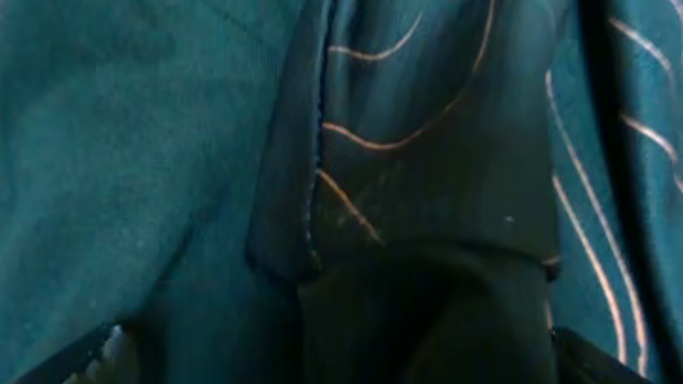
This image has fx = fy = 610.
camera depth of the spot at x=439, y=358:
3.3 in
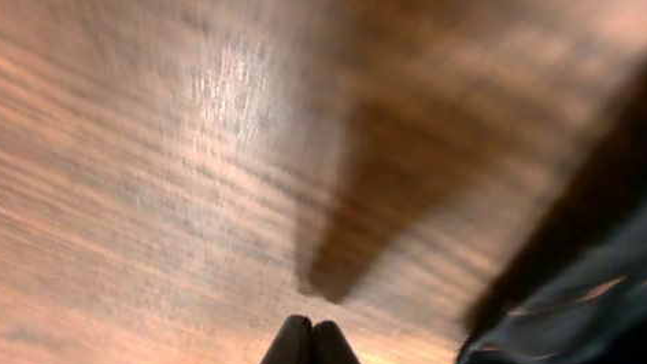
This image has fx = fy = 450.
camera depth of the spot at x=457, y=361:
4.3 in
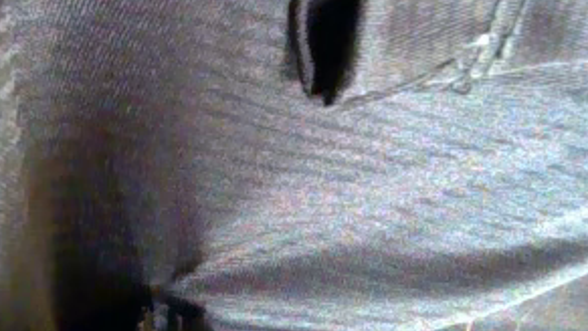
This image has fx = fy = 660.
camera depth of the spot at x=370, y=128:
3.8 in
